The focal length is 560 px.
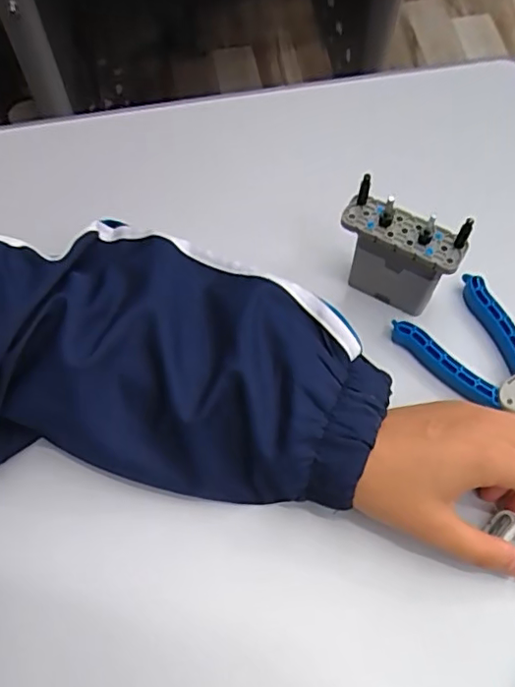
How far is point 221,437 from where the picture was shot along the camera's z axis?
0.293 m

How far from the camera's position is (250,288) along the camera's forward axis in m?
0.328

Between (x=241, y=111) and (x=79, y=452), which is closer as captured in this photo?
(x=79, y=452)

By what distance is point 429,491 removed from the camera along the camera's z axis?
0.900ft

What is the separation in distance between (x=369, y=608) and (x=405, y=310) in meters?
0.194

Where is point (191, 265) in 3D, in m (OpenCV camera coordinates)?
(-0.039, -0.042, 0.345)

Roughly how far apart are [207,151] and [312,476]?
1.073ft

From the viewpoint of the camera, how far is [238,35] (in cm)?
144.7

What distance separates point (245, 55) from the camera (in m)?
1.514

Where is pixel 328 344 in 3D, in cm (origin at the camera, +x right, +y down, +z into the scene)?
(3.9, 0.4, 31.1)

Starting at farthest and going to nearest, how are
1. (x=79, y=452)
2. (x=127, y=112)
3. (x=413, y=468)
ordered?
(x=127, y=112), (x=79, y=452), (x=413, y=468)

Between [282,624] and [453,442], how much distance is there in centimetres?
13.4

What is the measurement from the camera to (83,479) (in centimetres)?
32.6

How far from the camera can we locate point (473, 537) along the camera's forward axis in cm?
27.6

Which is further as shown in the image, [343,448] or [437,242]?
[437,242]

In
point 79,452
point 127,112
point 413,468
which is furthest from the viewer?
point 127,112

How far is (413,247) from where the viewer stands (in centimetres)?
34.0

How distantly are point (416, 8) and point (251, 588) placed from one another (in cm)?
155.6

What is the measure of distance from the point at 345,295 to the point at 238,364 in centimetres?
13.2

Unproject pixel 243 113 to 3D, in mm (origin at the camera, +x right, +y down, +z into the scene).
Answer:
(-11, -177, 492)

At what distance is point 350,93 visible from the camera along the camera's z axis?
49.0 cm

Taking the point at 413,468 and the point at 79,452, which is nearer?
the point at 413,468

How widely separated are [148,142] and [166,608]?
369mm
